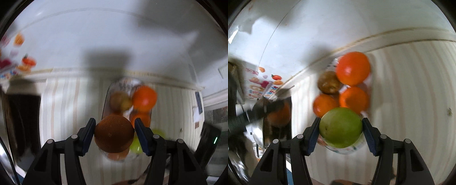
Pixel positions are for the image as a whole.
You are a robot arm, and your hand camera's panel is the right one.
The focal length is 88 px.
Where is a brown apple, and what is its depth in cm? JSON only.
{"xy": [328, 82], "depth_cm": 21.0}
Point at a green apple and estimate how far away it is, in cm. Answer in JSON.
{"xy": [340, 127], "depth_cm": 8.2}
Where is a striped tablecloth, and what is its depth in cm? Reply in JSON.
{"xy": [406, 85], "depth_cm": 16.6}
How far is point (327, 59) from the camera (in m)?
0.273
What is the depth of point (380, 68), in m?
0.210
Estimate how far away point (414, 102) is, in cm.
14.8
